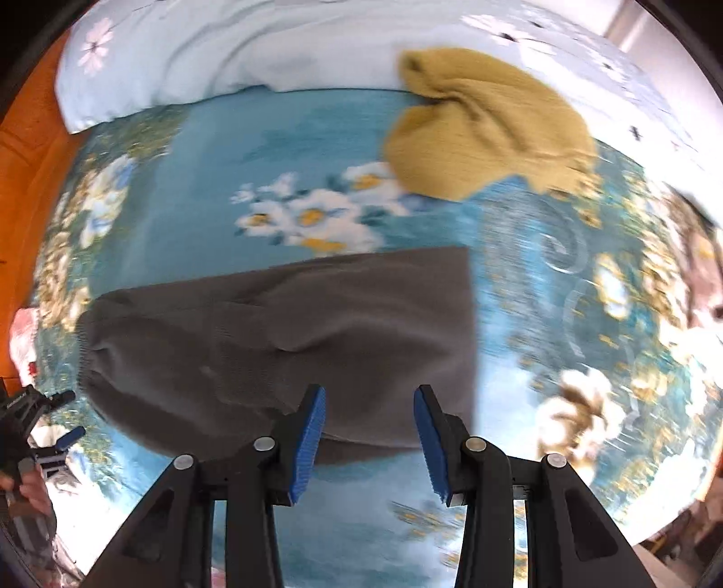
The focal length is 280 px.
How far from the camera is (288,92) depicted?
0.302 m

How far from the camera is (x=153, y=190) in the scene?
11.65 inches

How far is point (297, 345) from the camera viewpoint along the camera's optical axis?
0.243m

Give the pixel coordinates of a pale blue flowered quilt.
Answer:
(226, 54)

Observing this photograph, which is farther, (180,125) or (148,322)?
(180,125)

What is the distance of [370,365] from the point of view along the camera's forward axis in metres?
0.243

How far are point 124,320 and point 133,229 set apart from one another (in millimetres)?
145

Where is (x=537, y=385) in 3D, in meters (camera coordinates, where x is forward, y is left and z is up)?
(0.241, -0.179, -0.072)

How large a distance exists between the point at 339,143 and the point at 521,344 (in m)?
0.303

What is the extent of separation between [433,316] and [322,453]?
0.549ft

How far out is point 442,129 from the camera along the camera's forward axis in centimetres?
22.2

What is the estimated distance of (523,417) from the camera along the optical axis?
0.782 ft

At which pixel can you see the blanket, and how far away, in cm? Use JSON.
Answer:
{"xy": [271, 149], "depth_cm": 29.0}

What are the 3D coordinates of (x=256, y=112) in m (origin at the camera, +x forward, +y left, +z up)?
(0.300, 0.155, 0.294)

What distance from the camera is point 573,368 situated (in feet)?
0.789

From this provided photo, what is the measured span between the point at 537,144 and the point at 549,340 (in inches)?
7.98

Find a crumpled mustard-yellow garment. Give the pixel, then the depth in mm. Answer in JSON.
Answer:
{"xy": [488, 127], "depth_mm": 205}

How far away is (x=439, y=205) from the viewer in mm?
269

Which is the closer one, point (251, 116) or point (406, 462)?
point (406, 462)
